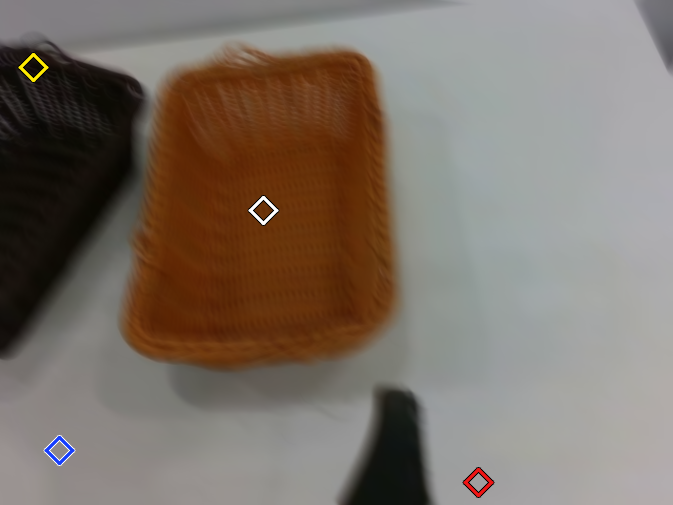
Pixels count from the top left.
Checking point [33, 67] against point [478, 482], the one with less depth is point [478, 482].
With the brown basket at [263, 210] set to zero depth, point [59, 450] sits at -9.6 centimeters.
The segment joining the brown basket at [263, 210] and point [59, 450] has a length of 26.3 centimeters.
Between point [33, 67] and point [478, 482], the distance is 56.0 centimeters.
